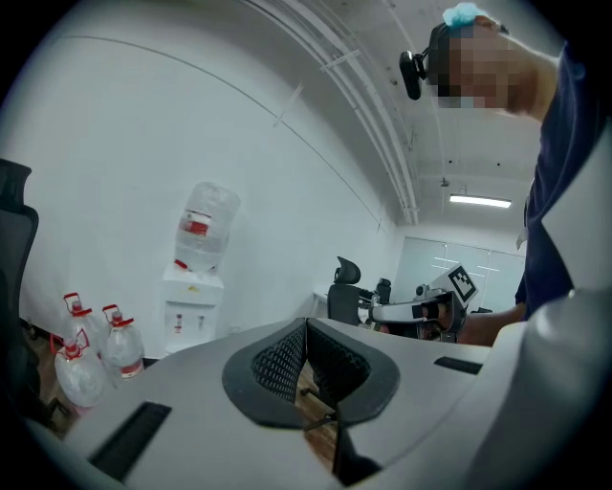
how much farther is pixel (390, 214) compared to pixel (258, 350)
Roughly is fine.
315 cm.
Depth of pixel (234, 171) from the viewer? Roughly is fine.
88 cm.
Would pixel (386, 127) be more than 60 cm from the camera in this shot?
Yes.
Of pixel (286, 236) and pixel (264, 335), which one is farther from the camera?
Pixel (286, 236).
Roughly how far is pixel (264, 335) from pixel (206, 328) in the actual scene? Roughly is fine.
83 cm.
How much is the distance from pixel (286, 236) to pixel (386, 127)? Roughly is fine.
174 cm.
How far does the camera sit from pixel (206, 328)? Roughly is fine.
62 cm.
